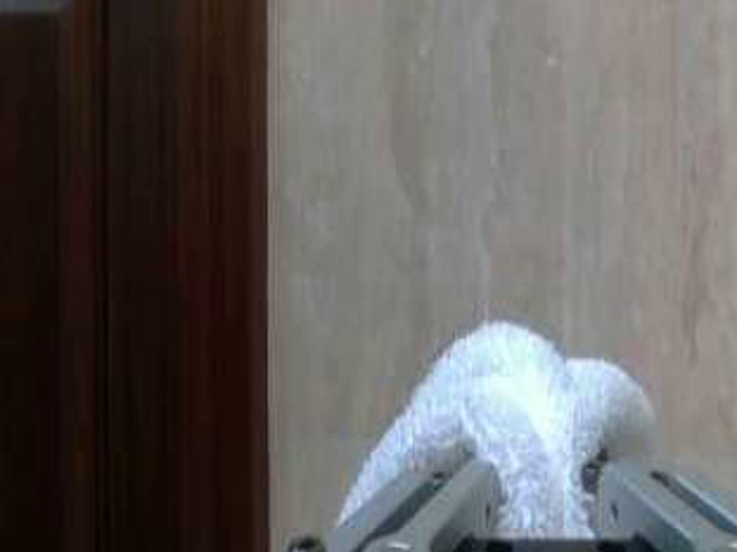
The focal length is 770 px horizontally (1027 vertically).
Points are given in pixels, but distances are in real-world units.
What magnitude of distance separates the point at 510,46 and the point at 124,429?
1.306 feet

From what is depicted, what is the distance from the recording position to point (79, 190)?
65.2cm

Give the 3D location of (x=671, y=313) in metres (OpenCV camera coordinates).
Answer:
(0.167, 0.016, 0.405)

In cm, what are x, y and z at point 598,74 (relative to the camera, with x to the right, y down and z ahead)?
(12.9, -8.5, 41.2)

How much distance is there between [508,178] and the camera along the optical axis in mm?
433

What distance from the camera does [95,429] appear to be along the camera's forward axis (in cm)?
66.2

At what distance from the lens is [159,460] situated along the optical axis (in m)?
0.64

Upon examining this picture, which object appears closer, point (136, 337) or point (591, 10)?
point (591, 10)

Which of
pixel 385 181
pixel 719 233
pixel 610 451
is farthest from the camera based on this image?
pixel 385 181

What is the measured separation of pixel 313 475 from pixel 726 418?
9.59 inches

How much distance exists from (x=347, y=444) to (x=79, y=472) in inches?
11.55

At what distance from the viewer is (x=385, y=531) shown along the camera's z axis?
150mm

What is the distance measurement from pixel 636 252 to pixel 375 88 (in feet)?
0.55

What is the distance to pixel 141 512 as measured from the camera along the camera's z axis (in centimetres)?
65.3

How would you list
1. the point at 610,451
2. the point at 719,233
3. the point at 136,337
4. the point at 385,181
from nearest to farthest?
the point at 610,451 < the point at 719,233 < the point at 385,181 < the point at 136,337

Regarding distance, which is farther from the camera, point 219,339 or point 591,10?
point 219,339

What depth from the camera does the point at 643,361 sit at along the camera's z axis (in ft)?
1.35

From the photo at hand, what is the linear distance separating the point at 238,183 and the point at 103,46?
230mm

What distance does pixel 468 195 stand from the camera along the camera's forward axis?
44.2cm

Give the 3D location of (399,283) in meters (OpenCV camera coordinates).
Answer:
(0.020, 0.003, 0.459)

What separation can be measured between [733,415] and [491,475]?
283 mm

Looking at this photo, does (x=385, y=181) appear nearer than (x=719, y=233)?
No

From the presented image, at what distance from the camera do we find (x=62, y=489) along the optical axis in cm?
67.8
